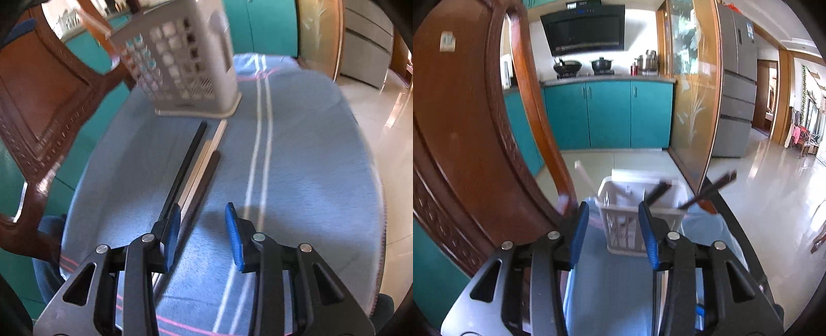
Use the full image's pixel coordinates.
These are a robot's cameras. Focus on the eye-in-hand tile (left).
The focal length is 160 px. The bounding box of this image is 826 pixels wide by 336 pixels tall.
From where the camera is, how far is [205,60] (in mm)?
131

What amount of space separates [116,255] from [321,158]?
0.597 feet

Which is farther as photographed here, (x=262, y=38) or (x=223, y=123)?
(x=262, y=38)

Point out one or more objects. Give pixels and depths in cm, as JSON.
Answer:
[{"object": "holder", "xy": [185, 64], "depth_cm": 14.3}, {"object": "pale chopstick", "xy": [204, 158], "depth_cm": 16.5}, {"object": "towel", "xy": [297, 168], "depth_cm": 13.2}]

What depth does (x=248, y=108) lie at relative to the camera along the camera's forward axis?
0.194 meters

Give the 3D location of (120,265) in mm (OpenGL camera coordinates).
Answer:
(-41, -47, -59)

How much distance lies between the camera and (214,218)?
0.133 m

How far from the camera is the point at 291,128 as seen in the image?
154 millimetres

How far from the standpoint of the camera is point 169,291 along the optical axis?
10.4 centimetres

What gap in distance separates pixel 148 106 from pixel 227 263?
263mm

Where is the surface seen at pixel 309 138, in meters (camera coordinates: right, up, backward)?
(0.112, 0.032, -0.141)

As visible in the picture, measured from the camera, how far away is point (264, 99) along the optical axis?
0.191 m

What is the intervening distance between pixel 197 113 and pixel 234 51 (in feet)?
4.706

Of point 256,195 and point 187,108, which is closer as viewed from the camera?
point 256,195

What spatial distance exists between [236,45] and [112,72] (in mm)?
1379

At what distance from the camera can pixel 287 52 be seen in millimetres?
1021

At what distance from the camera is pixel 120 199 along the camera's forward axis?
0.169 metres
